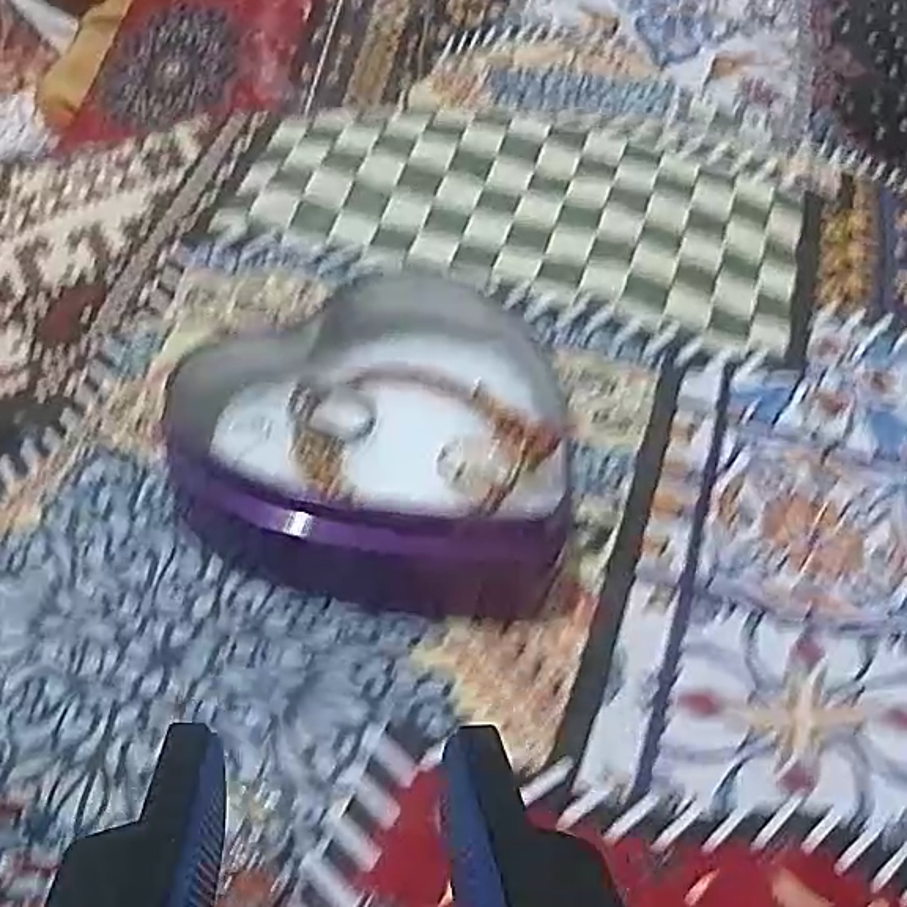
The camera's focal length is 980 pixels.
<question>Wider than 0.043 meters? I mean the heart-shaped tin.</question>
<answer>yep</answer>
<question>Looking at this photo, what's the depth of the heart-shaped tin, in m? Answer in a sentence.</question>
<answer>It's 0.234 meters away.</answer>
